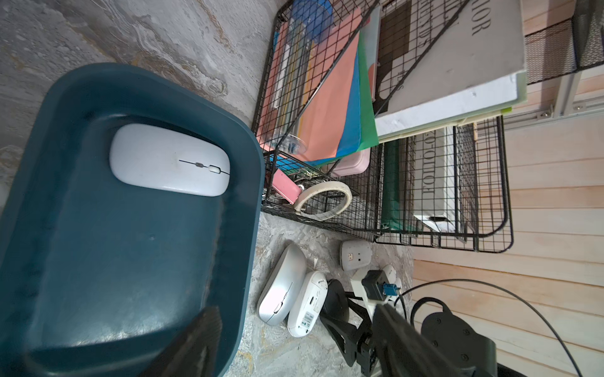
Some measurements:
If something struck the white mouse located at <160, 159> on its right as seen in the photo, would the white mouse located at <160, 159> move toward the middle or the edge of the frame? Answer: The edge
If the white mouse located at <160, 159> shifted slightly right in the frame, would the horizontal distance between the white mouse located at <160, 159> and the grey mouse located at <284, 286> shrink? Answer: Yes
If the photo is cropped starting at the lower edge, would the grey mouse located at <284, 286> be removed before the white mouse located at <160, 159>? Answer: Yes
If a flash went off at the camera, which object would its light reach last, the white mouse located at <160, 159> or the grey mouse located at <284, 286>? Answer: The grey mouse
